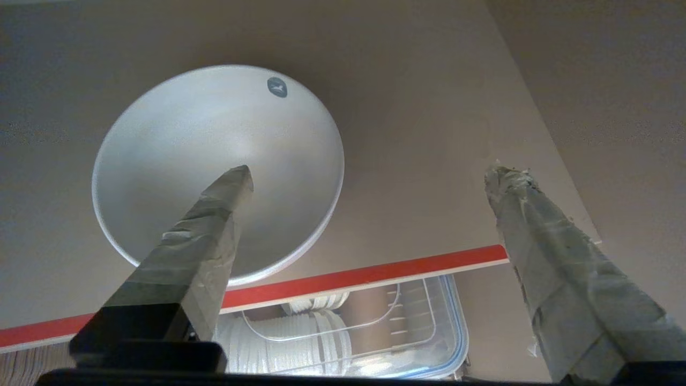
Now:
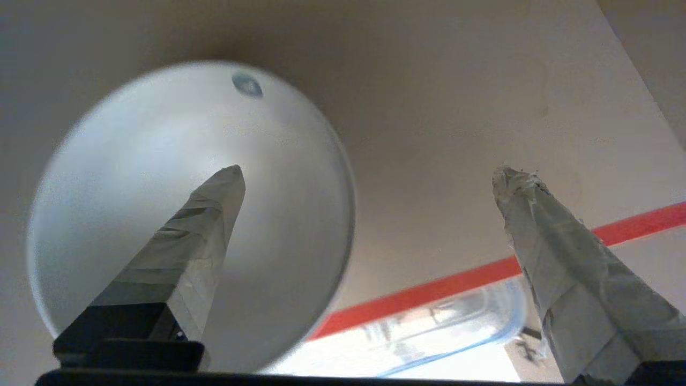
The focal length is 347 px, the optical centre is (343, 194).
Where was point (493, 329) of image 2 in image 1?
[437, 360]
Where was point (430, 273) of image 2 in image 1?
[389, 258]
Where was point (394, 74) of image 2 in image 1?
[384, 110]
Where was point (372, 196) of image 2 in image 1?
[352, 194]
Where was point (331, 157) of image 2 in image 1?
[331, 144]
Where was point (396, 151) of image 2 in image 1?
[377, 165]
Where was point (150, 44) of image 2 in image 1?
[198, 53]
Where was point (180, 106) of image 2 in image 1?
[222, 94]
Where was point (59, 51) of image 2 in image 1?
[122, 44]
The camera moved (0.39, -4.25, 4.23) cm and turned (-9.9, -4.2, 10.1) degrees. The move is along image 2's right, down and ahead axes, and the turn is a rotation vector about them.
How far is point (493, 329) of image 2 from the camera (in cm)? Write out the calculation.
Same point in image 1: (437, 360)
Lens distortion: small
Corrected for the turn = (437, 360) rotated by (9.9, 4.2, -10.1) degrees = (480, 275)
Parallax in y = 275 - 329 = -54 px
Pixels from centre = 275 - 194 = 81 px
Depth = (focal length × move down - pixels from centre × move ahead) / parallax = (347 × (-4.25) - 81 × 4.23) / (-54) = (-1474.75 - 342.63) / (-54) = -1817.38 / (-54) = 33.7 cm
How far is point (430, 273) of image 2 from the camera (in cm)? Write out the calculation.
Same point in image 1: (389, 258)
Lens distortion: small
Corrected for the turn = (389, 258) rotated by (9.9, 4.2, -10.1) degrees = (420, 187)
Parallax in y = 187 - 273 = -86 px
Pixels from centre = 187 - 194 = -7 px
Depth = (focal length × move down - pixels from centre × move ahead) / parallax = (347 × (-4.25) - (-7) × 4.23) / (-86) = (-1474.75 - (-29.61)) / (-86) = -1445.14 / (-86) = 16.8 cm
